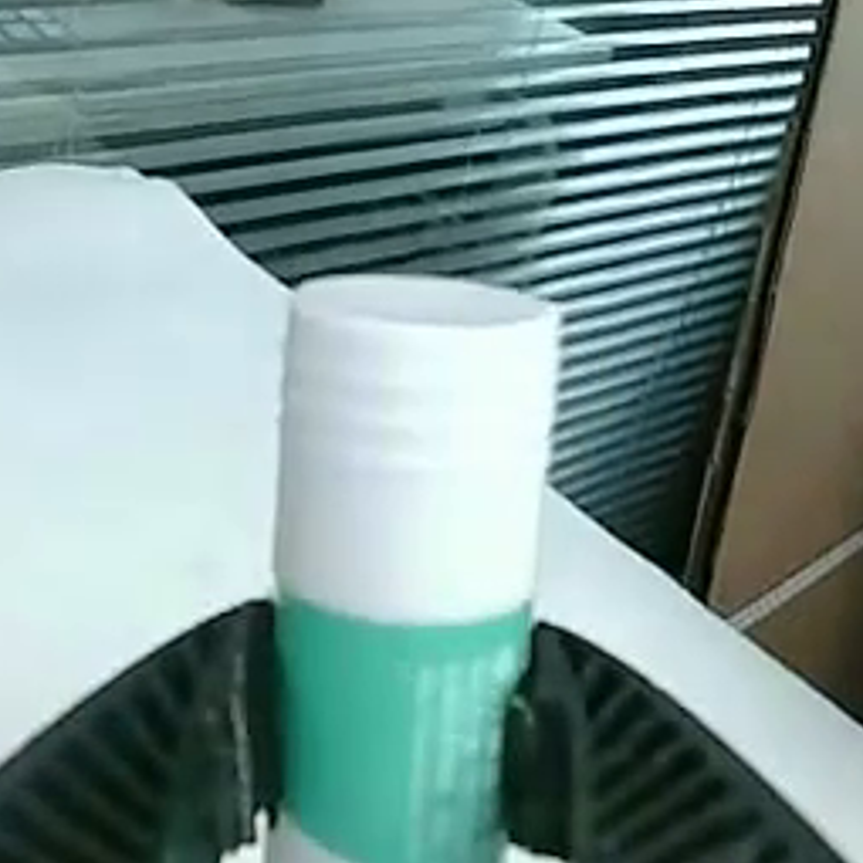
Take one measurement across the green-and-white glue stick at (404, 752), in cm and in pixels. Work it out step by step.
True size: about 1.8 cm
Edges: (283, 746), (500, 758)
Size in pixels = sqrt((500 - 283)^2 + (758 - 746)^2) = 217 px
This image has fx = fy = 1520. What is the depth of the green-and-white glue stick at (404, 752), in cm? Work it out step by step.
Distance from the camera = focal length * true size / size in pixels = 1520 * 1.8 / 217 = 12.6 cm
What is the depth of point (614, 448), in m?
1.233
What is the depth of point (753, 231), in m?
1.198
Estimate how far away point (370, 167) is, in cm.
91.4
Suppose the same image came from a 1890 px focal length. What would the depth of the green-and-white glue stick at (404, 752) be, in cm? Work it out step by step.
Distance from the camera = focal length * true size / size in pixels = 1890 * 1.8 / 217 = 15.7 cm
